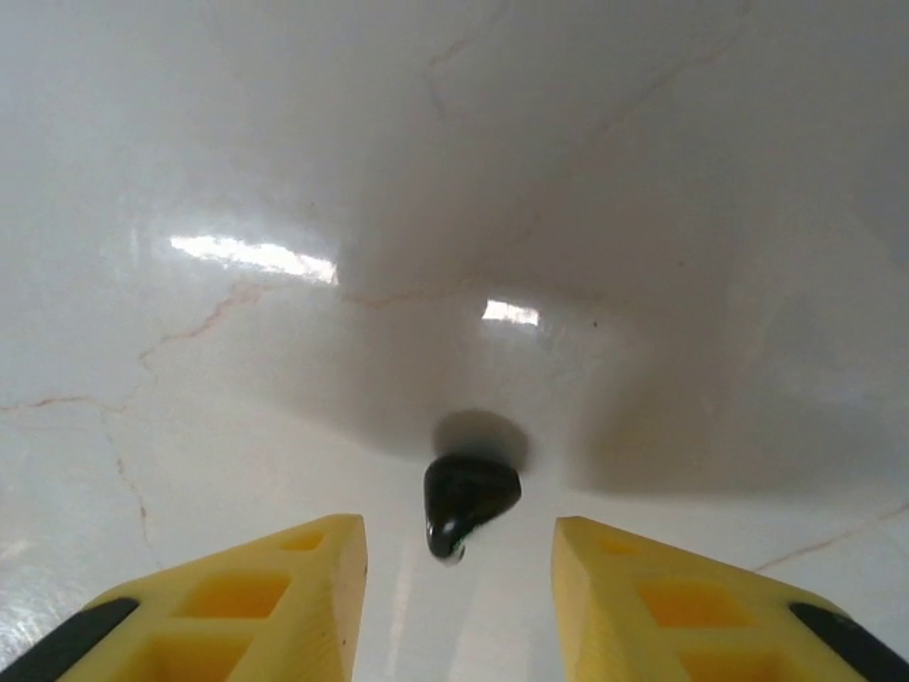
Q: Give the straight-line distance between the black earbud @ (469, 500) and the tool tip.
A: 7 mm
